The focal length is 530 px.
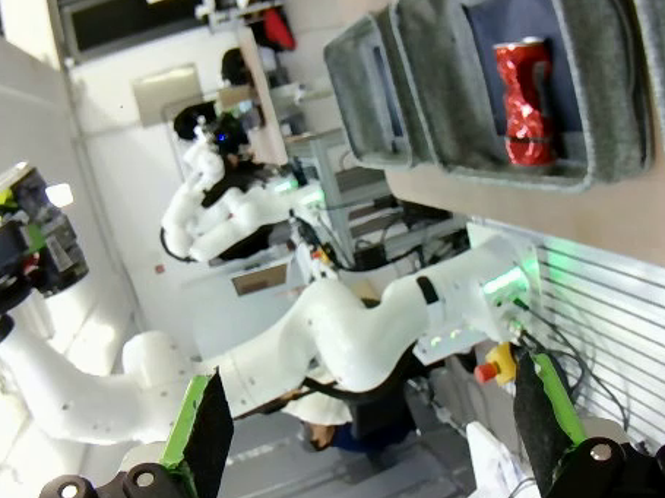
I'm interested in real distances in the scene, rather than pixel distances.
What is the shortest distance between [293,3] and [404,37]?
460.6cm

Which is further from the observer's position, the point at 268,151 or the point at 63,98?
the point at 63,98

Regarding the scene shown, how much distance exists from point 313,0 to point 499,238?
12.211 feet

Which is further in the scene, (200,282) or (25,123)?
(200,282)

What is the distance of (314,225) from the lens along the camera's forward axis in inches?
98.94

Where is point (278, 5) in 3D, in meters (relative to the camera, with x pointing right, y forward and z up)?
(-0.579, 5.135, 2.522)

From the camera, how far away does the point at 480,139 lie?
62.4cm

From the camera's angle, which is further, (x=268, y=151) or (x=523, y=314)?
(x=268, y=151)

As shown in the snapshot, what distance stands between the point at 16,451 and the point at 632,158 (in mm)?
2813

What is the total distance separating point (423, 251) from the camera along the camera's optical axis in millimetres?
2695

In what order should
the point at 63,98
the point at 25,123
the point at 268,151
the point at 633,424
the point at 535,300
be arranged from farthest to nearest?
1. the point at 63,98
2. the point at 25,123
3. the point at 268,151
4. the point at 535,300
5. the point at 633,424

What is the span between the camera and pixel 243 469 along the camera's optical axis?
15.880 ft

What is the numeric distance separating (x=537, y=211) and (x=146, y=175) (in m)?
5.778

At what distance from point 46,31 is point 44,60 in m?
0.419

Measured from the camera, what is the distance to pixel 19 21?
4725mm

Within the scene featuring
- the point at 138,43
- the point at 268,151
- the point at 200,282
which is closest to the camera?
the point at 268,151

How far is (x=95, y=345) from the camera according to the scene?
12.936 ft

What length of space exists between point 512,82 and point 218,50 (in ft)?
19.339

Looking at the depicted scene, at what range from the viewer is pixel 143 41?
5.524 metres

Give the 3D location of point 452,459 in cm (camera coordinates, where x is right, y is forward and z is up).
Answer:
(103.9, 438.4, -185.9)

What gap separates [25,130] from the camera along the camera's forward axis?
3.715m

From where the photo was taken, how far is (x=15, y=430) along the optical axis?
2300mm

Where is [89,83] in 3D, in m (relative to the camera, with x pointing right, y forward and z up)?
(-2.768, 5.444, 1.851)
